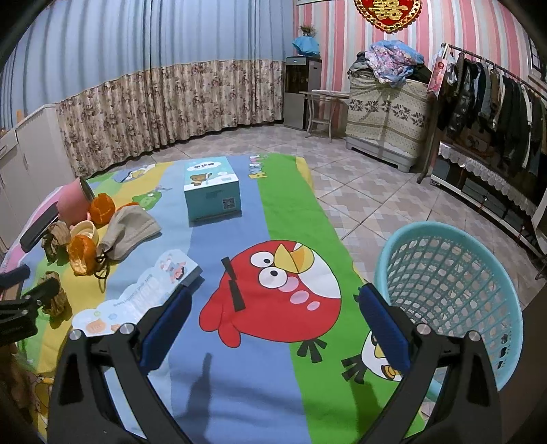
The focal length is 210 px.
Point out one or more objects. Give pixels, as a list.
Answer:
- clothes rack (496,101)
- turquoise mesh basket (454,290)

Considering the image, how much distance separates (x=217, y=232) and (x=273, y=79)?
9.471 feet

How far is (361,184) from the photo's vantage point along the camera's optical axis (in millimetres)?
1392

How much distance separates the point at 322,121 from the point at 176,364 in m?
2.57

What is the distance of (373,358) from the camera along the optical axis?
0.13m

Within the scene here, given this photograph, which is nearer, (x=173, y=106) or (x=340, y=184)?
(x=340, y=184)

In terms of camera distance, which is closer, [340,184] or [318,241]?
[318,241]

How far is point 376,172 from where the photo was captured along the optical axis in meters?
1.58

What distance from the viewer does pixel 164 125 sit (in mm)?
1907

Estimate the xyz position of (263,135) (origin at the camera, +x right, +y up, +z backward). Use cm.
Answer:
(-13.0, 104.0, -231.6)

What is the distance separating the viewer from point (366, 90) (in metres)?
1.52

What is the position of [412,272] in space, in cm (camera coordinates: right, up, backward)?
(22.1, -7.7, -27.9)

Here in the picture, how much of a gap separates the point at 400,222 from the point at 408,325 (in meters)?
1.20

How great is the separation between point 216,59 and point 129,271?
2.60 m

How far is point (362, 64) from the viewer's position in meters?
1.39

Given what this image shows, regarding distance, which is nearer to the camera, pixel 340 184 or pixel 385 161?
pixel 340 184

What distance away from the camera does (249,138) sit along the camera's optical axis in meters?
2.23

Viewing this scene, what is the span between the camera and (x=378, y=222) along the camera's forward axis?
1053mm
